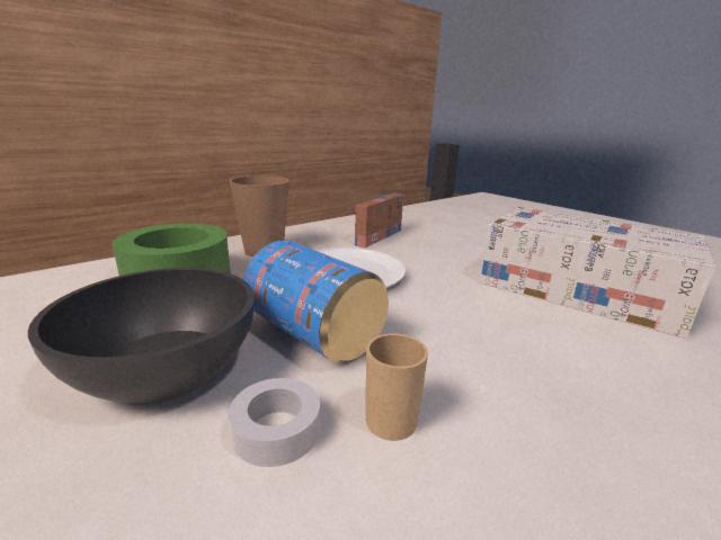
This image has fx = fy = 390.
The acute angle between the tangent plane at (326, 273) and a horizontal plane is 21 deg.
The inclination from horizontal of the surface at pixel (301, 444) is 90 deg.
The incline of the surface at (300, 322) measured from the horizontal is 88 deg.
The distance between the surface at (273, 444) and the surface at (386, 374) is 2.8 inches.
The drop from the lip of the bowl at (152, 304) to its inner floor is 1.8 inches.
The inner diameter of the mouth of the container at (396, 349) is 1.3 inches.
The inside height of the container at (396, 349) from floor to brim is 2.0 inches.
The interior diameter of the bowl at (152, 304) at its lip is 5.0 inches.
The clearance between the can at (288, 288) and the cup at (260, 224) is 5.4 inches.
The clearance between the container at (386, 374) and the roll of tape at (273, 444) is 1.1 inches.
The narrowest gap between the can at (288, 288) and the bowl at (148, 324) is 0.3 inches.
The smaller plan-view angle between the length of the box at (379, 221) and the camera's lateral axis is 58 deg.
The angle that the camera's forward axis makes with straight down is 68 deg.
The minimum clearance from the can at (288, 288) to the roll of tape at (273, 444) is 1.2 inches.
